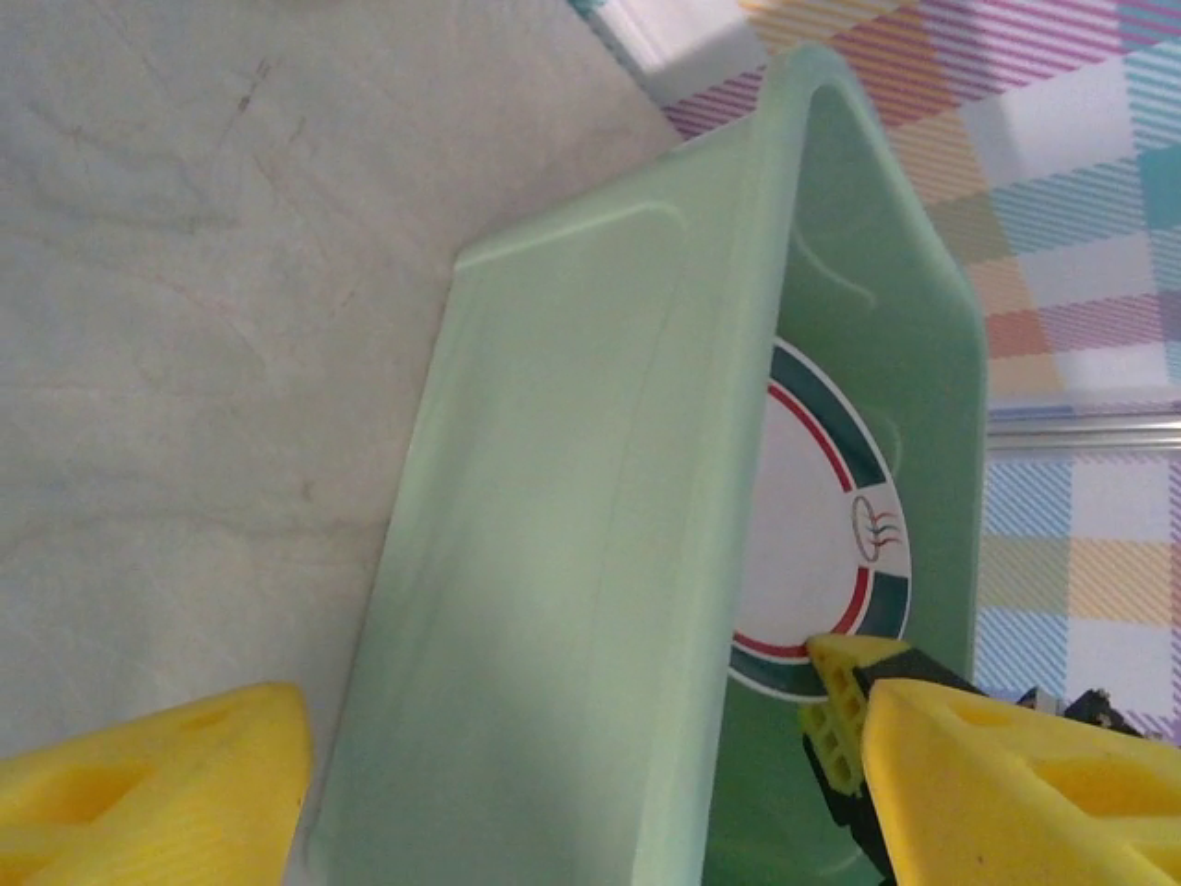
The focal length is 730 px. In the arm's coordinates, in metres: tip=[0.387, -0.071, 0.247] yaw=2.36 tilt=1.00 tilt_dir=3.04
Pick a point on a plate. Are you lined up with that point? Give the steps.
Plate: pixel (825, 543)
Where the gripper would land if lowered vertically: (59, 601)
Offset right in the picture ~ 0.264 m
Offset up in the picture ~ 0.012 m
Picture right, in the arm's axes = (cos(yaw), sin(yaw)) = (cos(2.36), sin(2.36)) = (-0.710, 0.704)
Picture up, in the arm's axes = (-sin(yaw), cos(yaw)) = (-0.704, -0.710)
Move = offset right * picture right + offset up * picture up = 0.264 * (-0.710, 0.704) + 0.012 * (-0.704, -0.710) = (-0.196, 0.177) m
New position = tip + move = (0.387, -0.071) + (-0.196, 0.177) = (0.191, 0.106) m
Distance to move = sqrt((-0.196)**2 + 0.177**2) = 0.264 m
Lined up (within 0.02 m)? 0.264 >= 0.02, so no
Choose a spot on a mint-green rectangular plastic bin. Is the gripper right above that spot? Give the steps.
Mint-green rectangular plastic bin: pixel (539, 709)
Where the gripper would land if lowered vertically: (59, 601)
Offset right in the picture ~ 0.100 m
Offset up in the picture ~ -0.034 m
Picture right, in the arm's axes = (cos(yaw), sin(yaw)) = (cos(2.36), sin(2.36)) = (-0.710, 0.704)
Picture up, in the arm's axes = (-sin(yaw), cos(yaw)) = (-0.704, -0.710)
Move = offset right * picture right + offset up * picture up = 0.100 * (-0.710, 0.704) + (-0.034) * (-0.704, -0.710) = (-0.047, 0.095) m
New position = tip + move = (0.387, -0.071) + (-0.047, 0.095) = (0.340, 0.024) m
Distance to move = sqrt((-0.047)**2 + 0.095**2) = 0.106 m
Lined up (within 0.02 m)? 0.106 >= 0.02, so no
